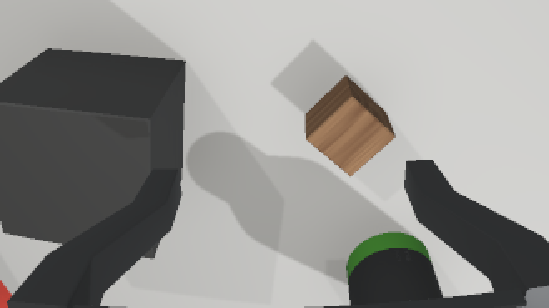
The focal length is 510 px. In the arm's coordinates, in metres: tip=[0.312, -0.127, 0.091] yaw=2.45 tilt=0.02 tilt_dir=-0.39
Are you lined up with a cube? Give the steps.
Cube: pixel (348, 127)
Spot straight below the gripper: (293, 85)
Gap right in the picture: about 0.025 m
Gap up in the picture: about -0.009 m
Picture right, in the arm's axes = (cos(yaw), sin(yaw)) = (cos(2.45), sin(2.45)) = (-0.770, 0.638)
Picture up, in the arm's axes = (-sin(yaw), cos(yaw)) = (-0.638, -0.770)
Move = gap right * picture right + gap up * picture up = 0.025 * (-0.770, 0.638) + (-0.009) * (-0.638, -0.770) = (-0.014, 0.023) m
Target = tip + move = (0.312, -0.127) + (-0.014, 0.023) = (0.298, -0.104) m
Distance to move = sqrt((-0.014)^2 + 0.023^2) = 0.027 m
Lined up (within 0.02 m)? 0.027 >= 0.02, so no
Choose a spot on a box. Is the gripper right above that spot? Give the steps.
Box: pixel (80, 139)
Spot straight below the gripper: (293, 85)
Gap right in the picture: about -0.084 m
Gap up in the picture: about 0.009 m, after correcting for the viewing angle (in raw pixels, the point is below the landing spot)
Picture right, in the arm's axes = (cos(yaw), sin(yaw)) = (cos(2.45), sin(2.45)) = (-0.770, 0.638)
Picture up, in the arm's axes = (-sin(yaw), cos(yaw)) = (-0.638, -0.770)
Move = gap right * picture right + gap up * picture up = -0.084 * (-0.770, 0.638) + 0.009 * (-0.638, -0.770) = (0.059, -0.061) m
Target = tip + move = (0.312, -0.127) + (0.059, -0.061) = (0.371, -0.188) m
Distance to move = sqrt(0.059^2 + (-0.061)^2) = 0.085 m
Lined up (within 0.02 m)? 0.085 >= 0.02, so no
